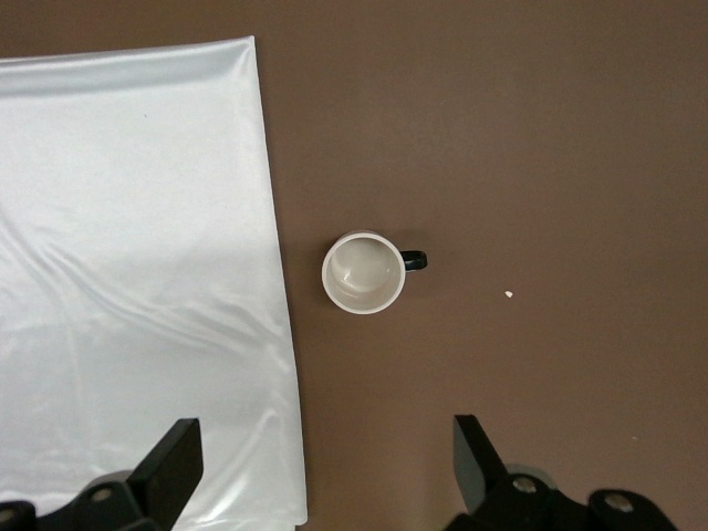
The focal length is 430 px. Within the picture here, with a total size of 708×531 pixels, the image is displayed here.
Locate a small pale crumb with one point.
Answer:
[509, 294]

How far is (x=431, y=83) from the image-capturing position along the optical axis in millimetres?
529

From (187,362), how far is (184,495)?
499 mm

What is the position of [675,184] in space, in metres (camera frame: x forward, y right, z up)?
(0.551, 0.414, 0.108)

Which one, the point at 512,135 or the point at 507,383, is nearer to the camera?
the point at 512,135

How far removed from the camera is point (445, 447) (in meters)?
0.619

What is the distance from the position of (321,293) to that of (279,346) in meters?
0.095

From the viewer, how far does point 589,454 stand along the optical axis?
621 millimetres

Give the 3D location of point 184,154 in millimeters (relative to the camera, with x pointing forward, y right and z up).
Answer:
(543, -220, 144)

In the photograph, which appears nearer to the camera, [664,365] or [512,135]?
[512,135]

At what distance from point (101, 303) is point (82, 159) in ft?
0.625

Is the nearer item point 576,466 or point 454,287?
point 454,287

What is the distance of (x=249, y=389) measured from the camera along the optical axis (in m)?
0.600

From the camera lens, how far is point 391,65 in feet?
1.723

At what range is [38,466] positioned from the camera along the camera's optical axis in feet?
2.041

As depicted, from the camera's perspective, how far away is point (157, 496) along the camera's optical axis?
0.117m

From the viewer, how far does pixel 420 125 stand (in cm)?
53.8
